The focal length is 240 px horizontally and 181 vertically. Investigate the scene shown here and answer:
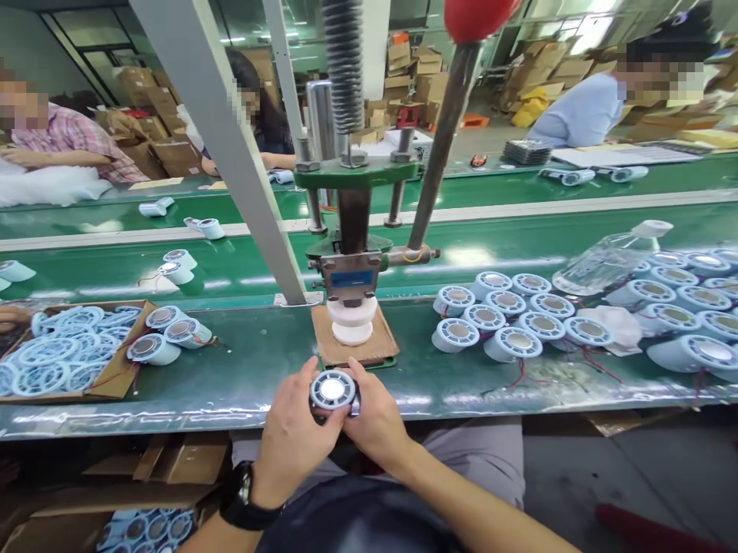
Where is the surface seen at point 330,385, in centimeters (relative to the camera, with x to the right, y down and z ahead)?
(-5.2, 19.2, 31.5)

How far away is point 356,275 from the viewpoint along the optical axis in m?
0.230

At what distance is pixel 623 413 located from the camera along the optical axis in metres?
0.710

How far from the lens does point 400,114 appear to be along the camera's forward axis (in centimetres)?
396.9

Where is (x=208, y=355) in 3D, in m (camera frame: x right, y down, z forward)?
(-0.279, 0.183, 0.383)

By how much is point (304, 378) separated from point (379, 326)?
17.0 centimetres

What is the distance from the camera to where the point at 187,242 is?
67.5 cm

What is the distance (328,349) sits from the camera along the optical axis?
373 mm

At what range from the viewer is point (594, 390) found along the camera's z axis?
1.321 feet

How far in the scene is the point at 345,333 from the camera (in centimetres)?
37.0

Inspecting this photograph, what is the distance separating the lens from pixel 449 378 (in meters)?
0.390

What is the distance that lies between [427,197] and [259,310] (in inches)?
15.99

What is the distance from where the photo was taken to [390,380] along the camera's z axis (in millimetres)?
376

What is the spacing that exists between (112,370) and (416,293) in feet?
1.748

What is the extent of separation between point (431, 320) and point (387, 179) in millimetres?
384

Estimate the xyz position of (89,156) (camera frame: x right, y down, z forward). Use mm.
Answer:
(-1137, -651, 829)
